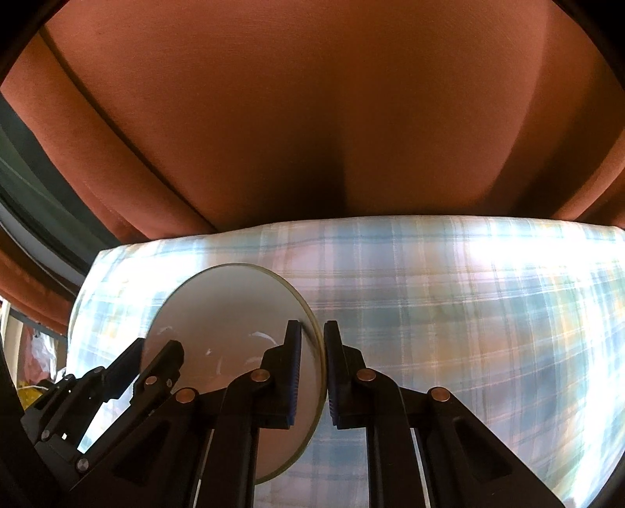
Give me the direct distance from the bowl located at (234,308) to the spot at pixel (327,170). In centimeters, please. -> 12.7
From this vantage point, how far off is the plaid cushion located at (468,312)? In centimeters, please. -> 16.0
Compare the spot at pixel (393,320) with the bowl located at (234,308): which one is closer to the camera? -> bowl located at (234,308)
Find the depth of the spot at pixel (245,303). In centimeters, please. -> 12.6
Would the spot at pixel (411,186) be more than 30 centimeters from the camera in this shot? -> no
